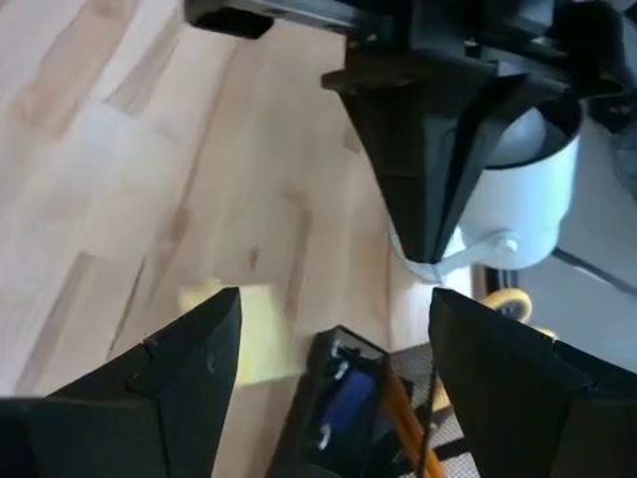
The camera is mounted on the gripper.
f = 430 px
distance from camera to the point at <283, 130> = 44.0 centimetres
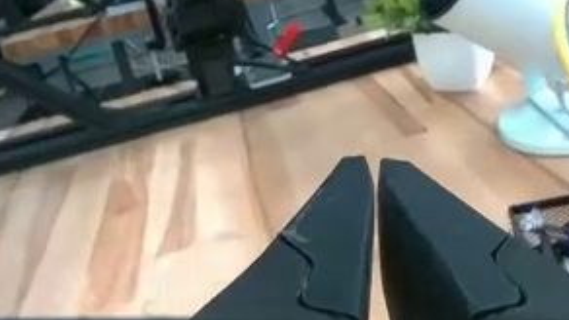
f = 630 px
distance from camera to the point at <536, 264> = 7.0 centimetres
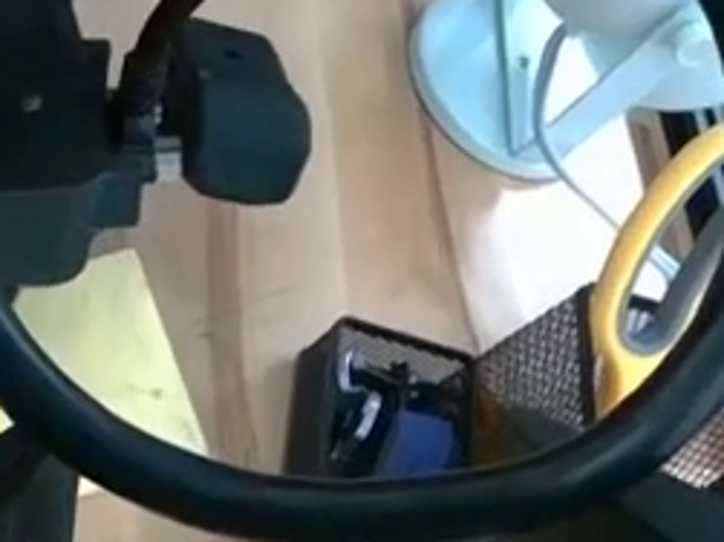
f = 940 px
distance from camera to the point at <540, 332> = 29.8 centimetres
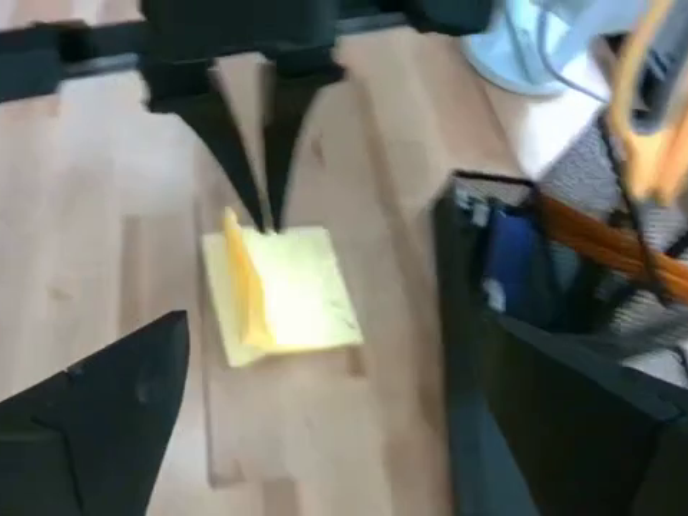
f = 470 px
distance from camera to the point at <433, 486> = 23.8 centimetres
